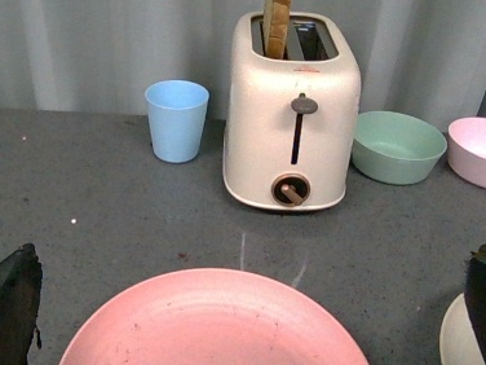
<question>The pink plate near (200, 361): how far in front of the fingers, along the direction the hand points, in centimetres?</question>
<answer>19.6 cm</answer>
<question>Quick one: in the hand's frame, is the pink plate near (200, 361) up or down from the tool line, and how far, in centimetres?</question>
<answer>down by 27.8 cm</answer>
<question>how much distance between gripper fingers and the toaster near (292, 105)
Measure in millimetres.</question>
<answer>387 mm</answer>
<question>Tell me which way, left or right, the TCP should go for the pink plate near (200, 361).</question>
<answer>left</answer>
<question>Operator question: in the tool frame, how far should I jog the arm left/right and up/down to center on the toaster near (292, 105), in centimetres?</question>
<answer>right by 7.2 cm, down by 12.9 cm</answer>
